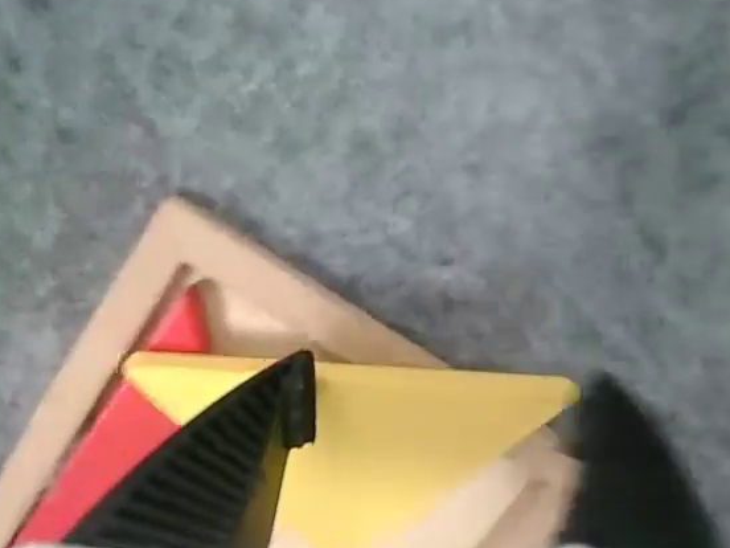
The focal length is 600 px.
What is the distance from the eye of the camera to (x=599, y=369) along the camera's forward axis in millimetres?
155

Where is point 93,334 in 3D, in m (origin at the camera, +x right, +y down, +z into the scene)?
(-0.061, 0.014, 0.134)

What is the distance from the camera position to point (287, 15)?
128 mm

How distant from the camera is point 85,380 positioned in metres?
0.138

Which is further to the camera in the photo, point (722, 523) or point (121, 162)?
point (722, 523)

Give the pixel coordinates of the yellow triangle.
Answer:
(402, 449)

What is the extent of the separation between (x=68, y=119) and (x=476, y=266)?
9.9 cm

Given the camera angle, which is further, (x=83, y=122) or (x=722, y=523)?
(x=722, y=523)

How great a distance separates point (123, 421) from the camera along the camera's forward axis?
14.0 cm

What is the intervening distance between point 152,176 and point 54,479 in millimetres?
77

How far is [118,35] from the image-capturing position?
12.7 cm

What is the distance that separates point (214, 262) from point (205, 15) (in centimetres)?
5.3

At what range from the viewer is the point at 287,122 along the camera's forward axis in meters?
0.133

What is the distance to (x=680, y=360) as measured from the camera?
156 mm

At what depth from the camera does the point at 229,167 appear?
0.442 feet

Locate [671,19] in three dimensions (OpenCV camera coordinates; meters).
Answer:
(0.067, -0.055, 0.133)

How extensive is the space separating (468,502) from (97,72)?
0.447 ft
